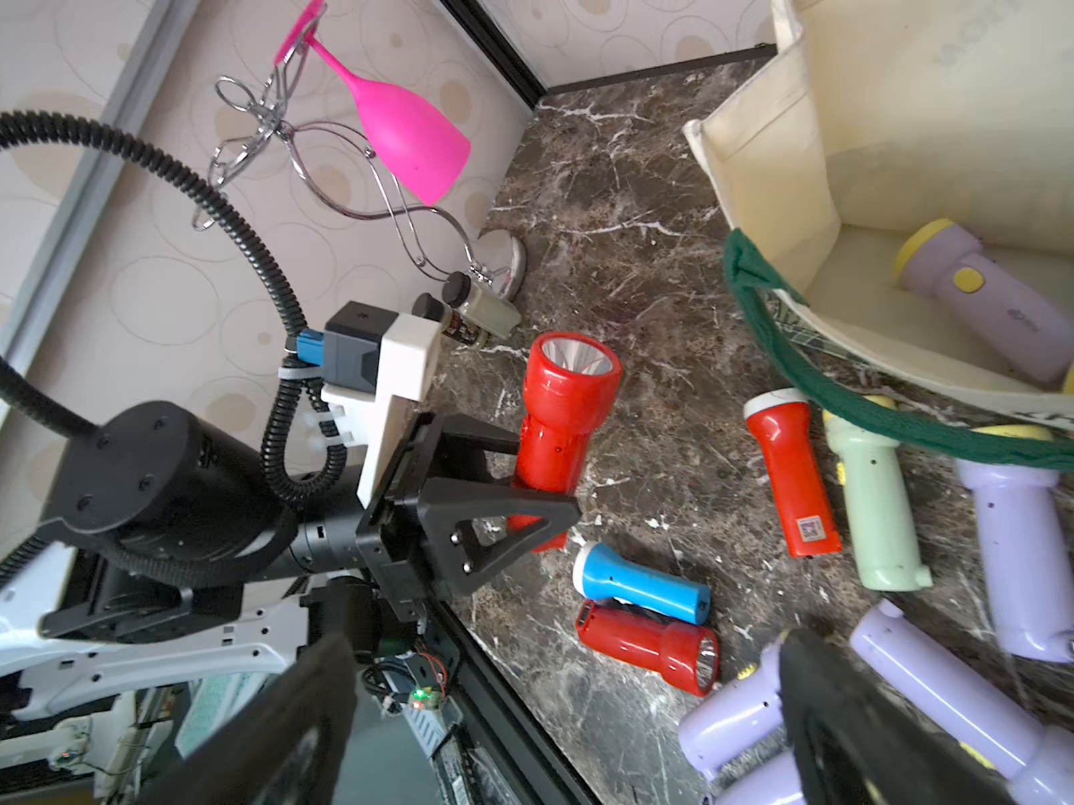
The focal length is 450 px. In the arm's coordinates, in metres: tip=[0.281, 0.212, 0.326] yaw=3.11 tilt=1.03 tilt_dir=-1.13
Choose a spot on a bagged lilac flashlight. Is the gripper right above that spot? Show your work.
Bagged lilac flashlight: pixel (991, 307)
Spot straight below the gripper: (830, 623)
Offset right in the picture ≈ 0.134 m
Offset up in the picture ≈ 0.177 m
Picture right, in the arm's axes = (cos(yaw), sin(yaw)) = (cos(3.11), sin(3.11)) = (-1.000, 0.032)
Picture up, in the arm's axes = (-sin(yaw), cos(yaw)) = (-0.032, -1.000)
Move = offset right · picture right + offset up · picture up = 0.134 · (-1.000, 0.032) + 0.177 · (-0.032, -1.000) = (-0.140, -0.173) m
Goal = tip + move = (0.281, 0.212) + (-0.140, -0.173) = (0.141, 0.039) m
Length of the move = √((-0.140)² + (-0.173)²) = 0.223 m
Lined up (within 0.02 m)? 0.223 ≥ 0.02, so no
